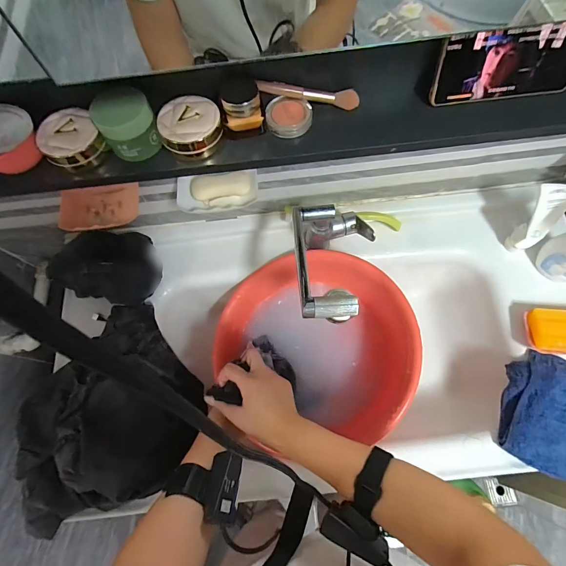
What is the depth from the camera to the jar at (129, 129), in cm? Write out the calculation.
Edge pixels: (109, 89), (144, 160)
Actual size parallel to the image plane ≈ 9.3 cm
Size in pixels = √((144 - 109)² + (160 - 89)²) = 79 px
Focal length ≈ 330 px
Distance from the camera = focal length · actual size / size in pixels = 330 · 9.3 / 79 = 38.8 cm
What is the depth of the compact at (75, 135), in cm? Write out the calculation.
Edge pixels: (55, 112), (87, 166)
Actual size parallel to the image plane ≈ 7.6 cm
Size in pixels = √((87 - 55)² + (166 - 112)²) = 63 px
Distance from the camera = focal length · actual size / size in pixels = 330 · 7.6 / 63 = 39.8 cm
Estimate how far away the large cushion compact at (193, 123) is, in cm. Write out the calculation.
Edge pixels: (156, 127), (222, 127)
Actual size parallel to the image plane ≈ 8.0 cm
Size in pixels = 222 - 156 = 66 px
Distance from the camera = focal length · actual size / size in pixels = 330 · 8.0 / 66 = 40.0 cm
